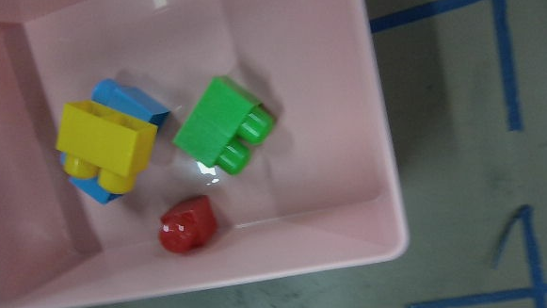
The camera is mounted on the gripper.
Looking at the picture, what's the actual width of the red block located at x=189, y=224 (meters)?
0.051 m
What's the z-distance of the red block located at x=189, y=224 from the camera (meters)?
0.360 m
Find the real distance, not the image one, between the red block located at x=189, y=224 and the yellow block located at x=105, y=142. I need it in meters.
0.092 m
